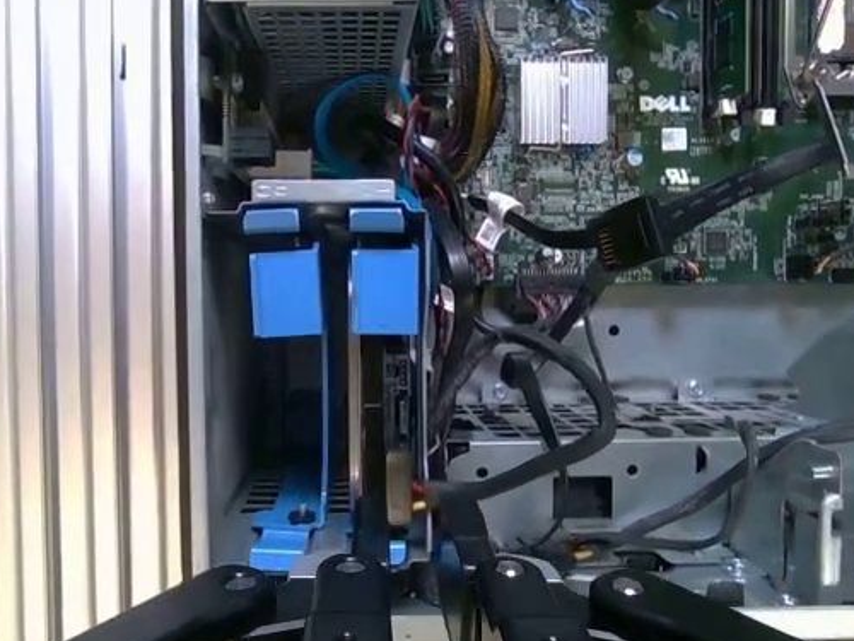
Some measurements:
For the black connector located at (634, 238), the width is 1.5 centimetres.
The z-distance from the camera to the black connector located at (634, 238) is 14.4 centimetres.
